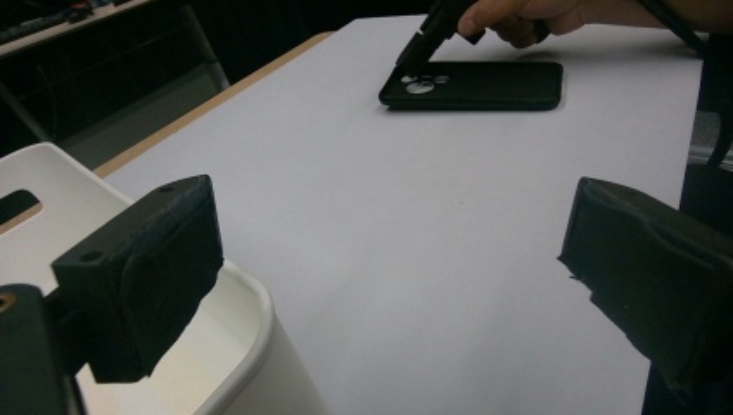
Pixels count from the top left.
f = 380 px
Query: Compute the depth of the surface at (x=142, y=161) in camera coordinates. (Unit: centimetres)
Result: 43.3 cm
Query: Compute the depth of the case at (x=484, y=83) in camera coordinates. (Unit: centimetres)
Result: 36.5 cm
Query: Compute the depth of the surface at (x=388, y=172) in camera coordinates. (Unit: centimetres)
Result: 30.6 cm
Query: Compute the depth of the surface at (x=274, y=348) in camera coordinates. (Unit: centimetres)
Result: 10.7 cm
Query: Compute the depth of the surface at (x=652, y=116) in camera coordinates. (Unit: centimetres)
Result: 28.2 cm
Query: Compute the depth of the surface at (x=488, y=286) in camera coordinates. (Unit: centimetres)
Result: 20.4 cm
